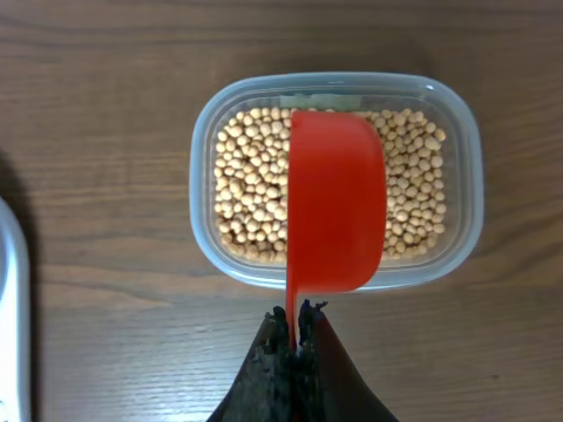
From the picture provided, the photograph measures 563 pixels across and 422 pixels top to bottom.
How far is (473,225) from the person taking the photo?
8.10 inches

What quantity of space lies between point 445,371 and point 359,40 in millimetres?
252

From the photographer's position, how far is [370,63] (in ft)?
0.940

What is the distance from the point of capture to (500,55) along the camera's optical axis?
11.25 inches

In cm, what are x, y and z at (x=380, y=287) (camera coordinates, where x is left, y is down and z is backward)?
(-5.4, 4.2, -20.9)

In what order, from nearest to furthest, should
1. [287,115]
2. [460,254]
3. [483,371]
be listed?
[460,254]
[287,115]
[483,371]

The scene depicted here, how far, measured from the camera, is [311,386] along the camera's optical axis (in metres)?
0.063

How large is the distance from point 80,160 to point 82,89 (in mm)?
55

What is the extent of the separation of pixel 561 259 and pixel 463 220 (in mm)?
125

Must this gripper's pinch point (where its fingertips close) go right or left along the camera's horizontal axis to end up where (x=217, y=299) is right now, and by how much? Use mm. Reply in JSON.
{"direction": "left", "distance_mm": 47}

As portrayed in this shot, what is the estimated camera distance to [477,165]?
0.685ft

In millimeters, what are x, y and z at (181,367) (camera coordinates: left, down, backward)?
(73, 113, -275)

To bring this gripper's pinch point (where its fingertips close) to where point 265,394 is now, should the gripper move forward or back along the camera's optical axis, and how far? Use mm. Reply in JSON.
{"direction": "back", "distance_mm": 34}

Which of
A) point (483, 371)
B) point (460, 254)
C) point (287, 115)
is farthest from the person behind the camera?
point (483, 371)

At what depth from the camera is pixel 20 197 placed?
0.285 m

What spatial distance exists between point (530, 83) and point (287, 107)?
195 mm

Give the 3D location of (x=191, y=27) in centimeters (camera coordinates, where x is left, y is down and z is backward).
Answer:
(6.9, -14.1, -29.1)

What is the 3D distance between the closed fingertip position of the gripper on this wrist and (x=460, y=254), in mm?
147

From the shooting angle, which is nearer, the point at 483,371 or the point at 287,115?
the point at 287,115

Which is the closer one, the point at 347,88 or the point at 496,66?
the point at 347,88

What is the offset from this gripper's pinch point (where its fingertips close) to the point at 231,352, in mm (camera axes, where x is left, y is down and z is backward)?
(36, 68, -180)

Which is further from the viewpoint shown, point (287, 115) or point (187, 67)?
point (187, 67)

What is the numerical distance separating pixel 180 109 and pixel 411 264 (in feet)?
0.649

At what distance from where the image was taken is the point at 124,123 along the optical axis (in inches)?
11.30

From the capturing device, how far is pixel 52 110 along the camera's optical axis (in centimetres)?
28.9

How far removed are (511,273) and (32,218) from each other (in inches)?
14.05

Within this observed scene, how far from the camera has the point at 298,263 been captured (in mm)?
86
